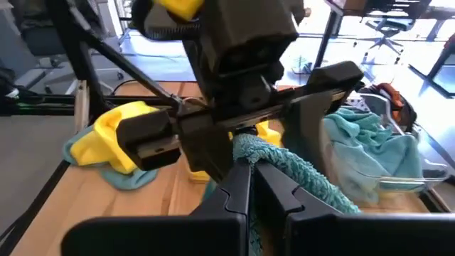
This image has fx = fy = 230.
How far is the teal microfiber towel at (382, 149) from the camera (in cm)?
44.4
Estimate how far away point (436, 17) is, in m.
2.05
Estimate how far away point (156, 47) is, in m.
3.00
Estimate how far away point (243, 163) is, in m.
0.10
